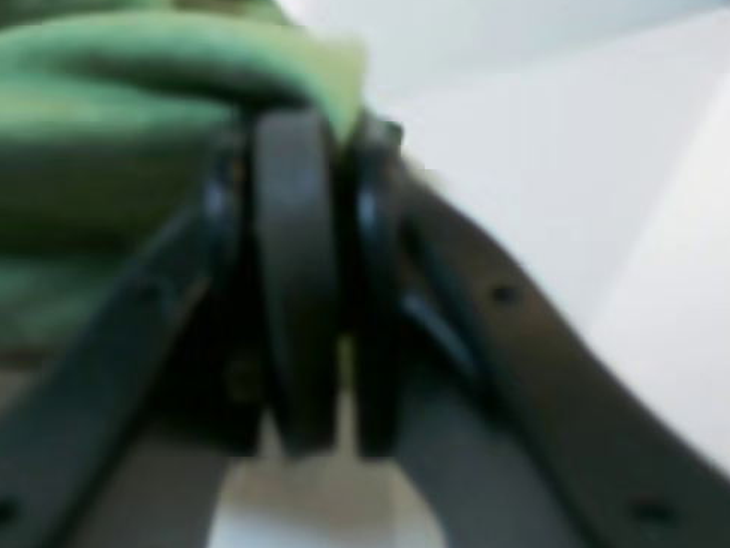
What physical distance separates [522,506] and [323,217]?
0.040 metres

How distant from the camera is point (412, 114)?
0.278m

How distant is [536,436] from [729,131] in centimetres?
28.0

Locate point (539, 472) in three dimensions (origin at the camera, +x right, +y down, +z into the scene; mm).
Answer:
(13, 15, 64)

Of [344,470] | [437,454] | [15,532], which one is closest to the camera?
[15,532]

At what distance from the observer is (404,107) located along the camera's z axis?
10.91 inches

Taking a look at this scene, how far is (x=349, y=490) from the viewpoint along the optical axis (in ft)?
0.827

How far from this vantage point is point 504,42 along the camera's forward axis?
29.1 centimetres

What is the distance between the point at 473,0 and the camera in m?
0.290

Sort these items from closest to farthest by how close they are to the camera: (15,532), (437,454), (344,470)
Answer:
1. (15,532)
2. (437,454)
3. (344,470)

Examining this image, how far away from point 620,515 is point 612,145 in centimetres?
25.5

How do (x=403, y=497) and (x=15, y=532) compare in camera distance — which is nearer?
(x=15, y=532)

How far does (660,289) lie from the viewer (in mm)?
290

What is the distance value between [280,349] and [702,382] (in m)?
0.231

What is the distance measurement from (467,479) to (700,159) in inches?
10.07

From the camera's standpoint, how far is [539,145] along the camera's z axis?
0.944 ft

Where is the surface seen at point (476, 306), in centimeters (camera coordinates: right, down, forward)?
(1.1, 0.3, 8.2)

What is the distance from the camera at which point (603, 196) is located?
290 millimetres

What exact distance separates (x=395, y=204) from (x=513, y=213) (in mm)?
189

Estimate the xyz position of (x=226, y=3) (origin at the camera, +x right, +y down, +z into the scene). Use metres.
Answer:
(-0.041, -0.080, 0.238)

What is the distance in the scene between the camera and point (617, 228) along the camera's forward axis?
29.0cm

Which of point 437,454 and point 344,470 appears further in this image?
point 344,470
